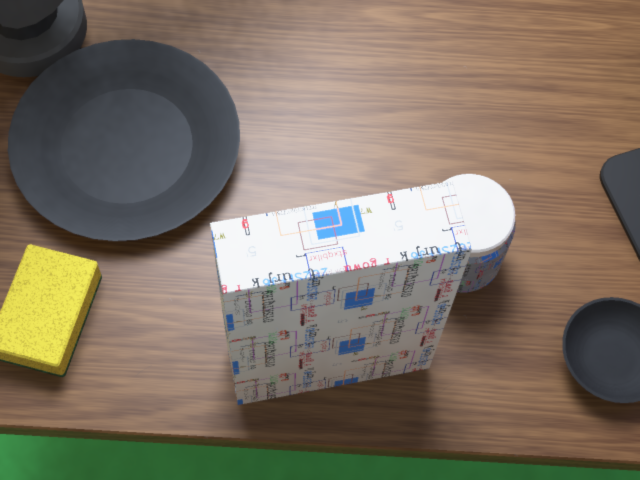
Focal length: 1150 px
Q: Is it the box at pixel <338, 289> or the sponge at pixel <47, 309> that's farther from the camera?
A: the sponge
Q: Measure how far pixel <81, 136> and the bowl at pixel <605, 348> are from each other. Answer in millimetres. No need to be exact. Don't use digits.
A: five hundred seventy-six millimetres
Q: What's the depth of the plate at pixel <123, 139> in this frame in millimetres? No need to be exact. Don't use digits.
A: one thousand two hundred seven millimetres
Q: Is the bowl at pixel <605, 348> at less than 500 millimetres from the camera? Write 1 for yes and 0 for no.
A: 0
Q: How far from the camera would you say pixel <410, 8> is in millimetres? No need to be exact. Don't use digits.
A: one thousand two hundred ninety-one millimetres
